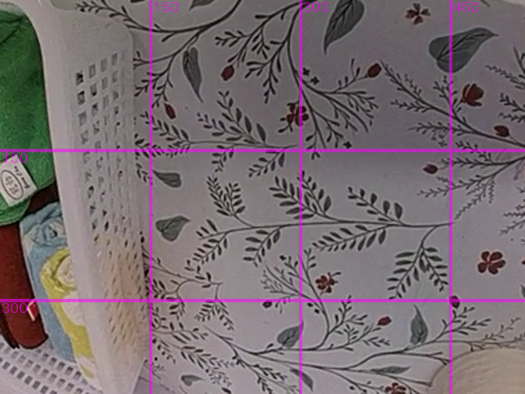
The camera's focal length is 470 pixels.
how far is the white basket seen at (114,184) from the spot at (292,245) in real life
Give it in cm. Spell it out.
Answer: twelve centimetres
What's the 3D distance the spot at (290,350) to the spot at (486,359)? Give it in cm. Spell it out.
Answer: fifteen centimetres
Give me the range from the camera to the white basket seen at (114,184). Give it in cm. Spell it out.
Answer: twenty-eight centimetres
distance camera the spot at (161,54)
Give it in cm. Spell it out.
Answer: twenty-eight centimetres
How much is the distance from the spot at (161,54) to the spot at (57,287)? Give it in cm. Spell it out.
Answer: sixteen centimetres
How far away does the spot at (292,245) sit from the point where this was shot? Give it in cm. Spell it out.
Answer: thirty centimetres
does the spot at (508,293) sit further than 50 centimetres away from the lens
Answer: no
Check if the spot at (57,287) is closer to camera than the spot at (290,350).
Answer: yes
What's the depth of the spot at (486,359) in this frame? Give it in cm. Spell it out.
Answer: twenty-six centimetres
